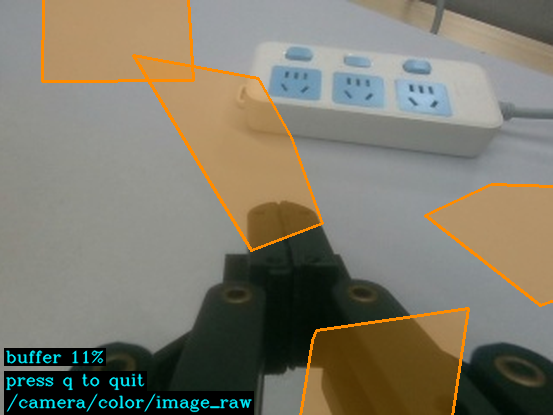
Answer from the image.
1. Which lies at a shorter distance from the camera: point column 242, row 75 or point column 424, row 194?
point column 424, row 194
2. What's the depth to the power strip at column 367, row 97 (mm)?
249
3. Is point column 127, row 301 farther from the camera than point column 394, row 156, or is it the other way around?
point column 394, row 156
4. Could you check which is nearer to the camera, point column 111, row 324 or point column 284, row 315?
point column 284, row 315
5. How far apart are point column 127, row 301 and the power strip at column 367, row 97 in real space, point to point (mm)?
191
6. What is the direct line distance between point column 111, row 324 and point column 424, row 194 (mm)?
199
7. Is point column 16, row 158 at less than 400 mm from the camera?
yes
